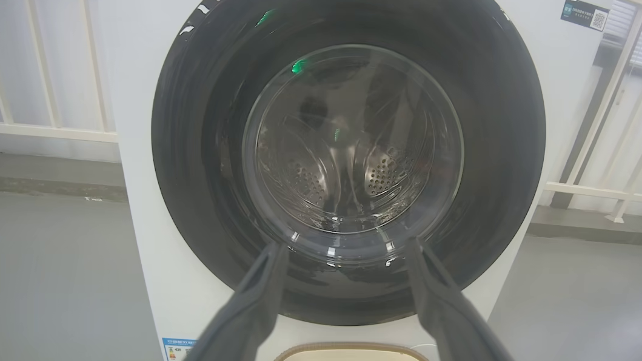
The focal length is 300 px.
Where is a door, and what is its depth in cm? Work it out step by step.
Position in the image: (488, 164)
Edges: (153, 154), (543, 154)
Size in pixels = 543 - 153 = 390 px
Actual size ≈ 46.3 cm
Depth = focal length × actual size / size in pixels = 300 × 46.3 / 390 = 35.6 cm
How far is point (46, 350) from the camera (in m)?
0.559
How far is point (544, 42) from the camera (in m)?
0.358
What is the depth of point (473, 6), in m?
0.295
